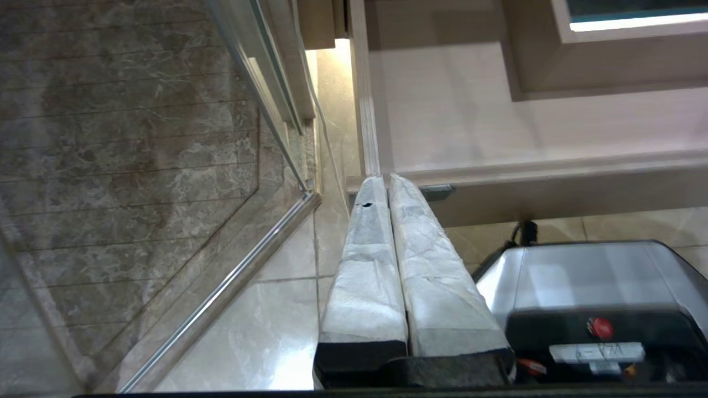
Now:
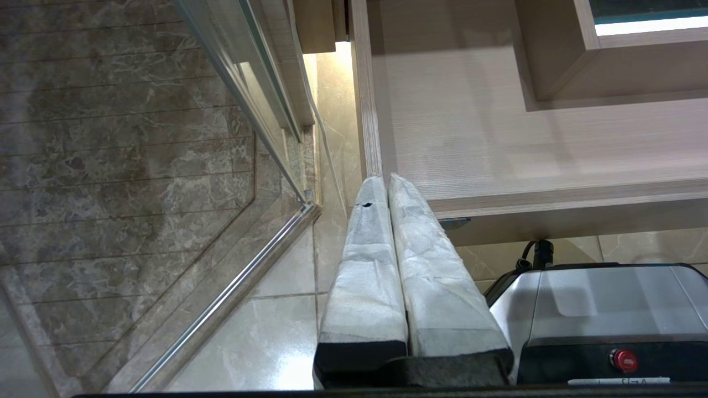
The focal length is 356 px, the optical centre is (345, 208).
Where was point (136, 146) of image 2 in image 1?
[145, 139]
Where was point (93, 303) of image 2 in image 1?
[105, 286]
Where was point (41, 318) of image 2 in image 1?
[56, 301]
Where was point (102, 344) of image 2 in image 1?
[114, 325]
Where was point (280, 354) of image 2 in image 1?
[283, 334]
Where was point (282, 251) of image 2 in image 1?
[285, 237]
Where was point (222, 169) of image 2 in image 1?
[227, 160]
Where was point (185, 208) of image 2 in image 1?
[192, 197]
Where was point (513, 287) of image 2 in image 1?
[499, 263]
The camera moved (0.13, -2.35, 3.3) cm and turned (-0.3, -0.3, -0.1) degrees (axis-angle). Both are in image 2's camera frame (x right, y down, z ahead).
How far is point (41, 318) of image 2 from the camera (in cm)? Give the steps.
Same point in image 1: (56, 301)
Lens distortion: small
With the camera's turn undone = (56, 301) rotated by (0.3, 0.3, 0.1) degrees = (59, 298)
Parallax in y = 298 - 318 = -20 px
Pixels from centre = 298 - 208 = 90 px
Depth = (focal length * move down - pixels from centre * move ahead) / parallax = (356 * (-2.35) - 90 * 3.3) / (-20) = (-836.6 - 297) / (-20) = -1133.6 / (-20) = 56.7 cm
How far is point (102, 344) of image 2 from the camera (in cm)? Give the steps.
Same point in image 1: (114, 325)
Lens distortion: small
With the camera's turn undone = (114, 325) rotated by (0.3, 0.3, 0.1) degrees = (117, 322)
Parallax in y = 322 - 344 = -22 px
Pixels from centre = 322 - 208 = 114 px
Depth = (focal length * move down - pixels from centre * move ahead) / parallax = (356 * (-2.35) - 114 * 3.3) / (-22) = (-836.6 - 376.2) / (-22) = -1212.8 / (-22) = 55.1 cm
